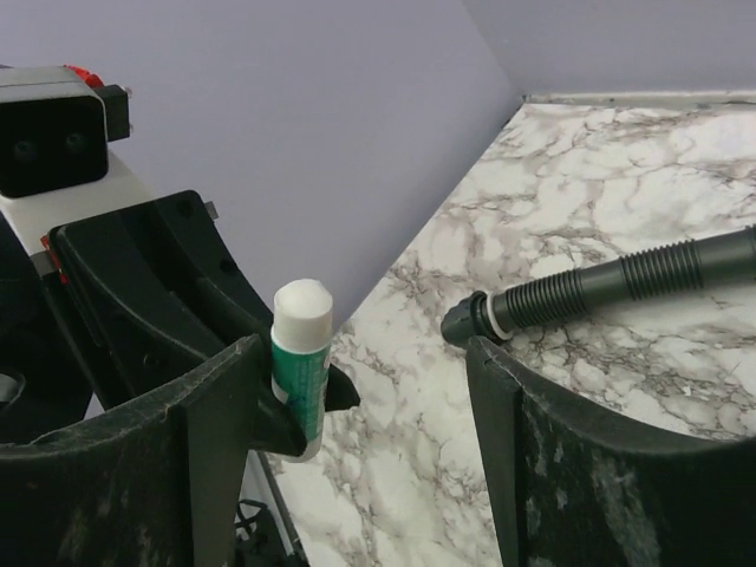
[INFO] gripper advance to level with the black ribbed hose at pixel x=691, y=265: 18.6 centimeters
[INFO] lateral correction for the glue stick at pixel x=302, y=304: 1.6 centimeters left
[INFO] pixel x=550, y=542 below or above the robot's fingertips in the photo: Below
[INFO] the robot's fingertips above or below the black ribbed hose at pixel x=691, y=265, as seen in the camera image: Below
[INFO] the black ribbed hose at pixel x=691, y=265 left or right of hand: Right
